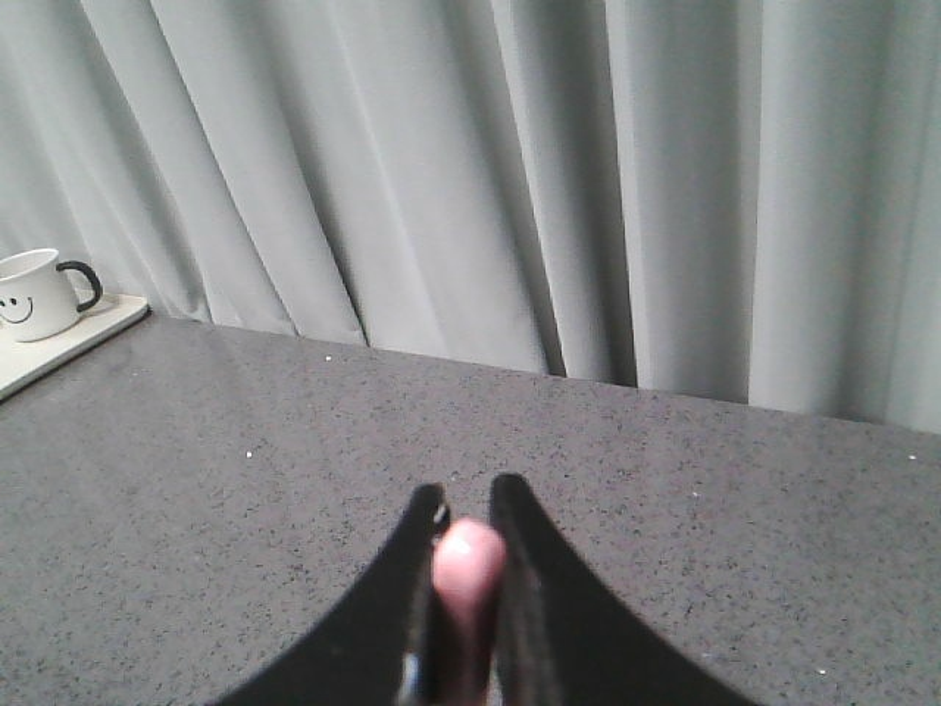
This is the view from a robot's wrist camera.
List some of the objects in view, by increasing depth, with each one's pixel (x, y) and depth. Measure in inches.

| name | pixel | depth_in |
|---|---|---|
| gray curtain | [740, 200] | 19.1 |
| white tray | [99, 334] | 33.7 |
| white mug | [37, 302] | 33.8 |

